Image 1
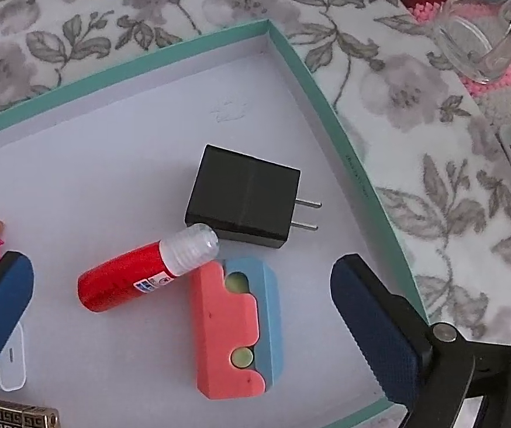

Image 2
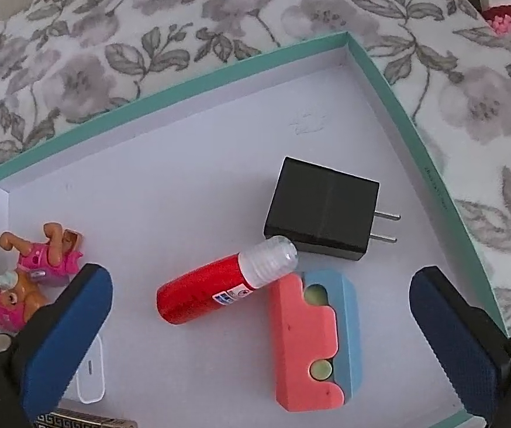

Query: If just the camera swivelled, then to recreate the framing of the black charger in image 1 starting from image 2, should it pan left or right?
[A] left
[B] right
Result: B
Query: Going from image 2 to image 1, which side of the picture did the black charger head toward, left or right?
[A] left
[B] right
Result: A
